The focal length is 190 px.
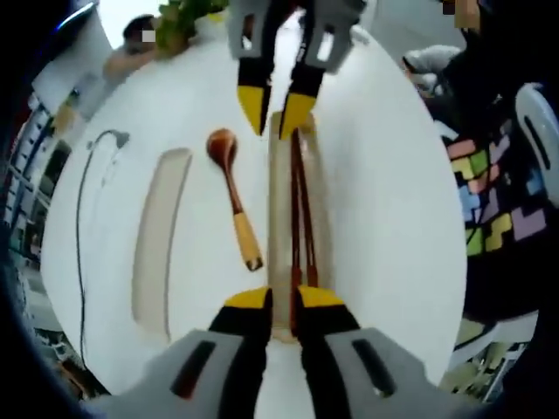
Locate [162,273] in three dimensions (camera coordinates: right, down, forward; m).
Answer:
(-0.132, 0.071, 0.157)

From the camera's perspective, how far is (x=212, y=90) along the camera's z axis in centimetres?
27.3

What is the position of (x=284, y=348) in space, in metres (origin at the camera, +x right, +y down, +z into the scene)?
(-0.001, 0.126, 0.129)

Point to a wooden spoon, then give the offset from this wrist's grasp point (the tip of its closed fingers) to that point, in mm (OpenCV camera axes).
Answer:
(231, 184), offset (-55, -75, 63)

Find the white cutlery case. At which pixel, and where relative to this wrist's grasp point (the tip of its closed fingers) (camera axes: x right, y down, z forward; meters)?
(280,209), offset (-0.002, -0.049, 0.053)

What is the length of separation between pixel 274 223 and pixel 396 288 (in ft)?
0.452

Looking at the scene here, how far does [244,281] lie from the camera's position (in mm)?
154

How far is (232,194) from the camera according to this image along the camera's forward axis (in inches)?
7.22

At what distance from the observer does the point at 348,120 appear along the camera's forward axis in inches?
8.75

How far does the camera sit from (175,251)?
16.6cm

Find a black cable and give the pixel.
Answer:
[79, 201]

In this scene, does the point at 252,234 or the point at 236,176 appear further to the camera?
the point at 236,176

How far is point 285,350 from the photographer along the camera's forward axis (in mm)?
128

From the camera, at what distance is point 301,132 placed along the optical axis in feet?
0.689

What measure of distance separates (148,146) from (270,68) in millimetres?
256

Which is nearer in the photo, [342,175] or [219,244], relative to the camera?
[219,244]

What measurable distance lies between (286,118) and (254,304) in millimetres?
123

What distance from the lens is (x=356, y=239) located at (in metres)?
0.164

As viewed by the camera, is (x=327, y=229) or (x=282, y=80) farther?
(x=282, y=80)

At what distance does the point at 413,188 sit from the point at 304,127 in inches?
6.05
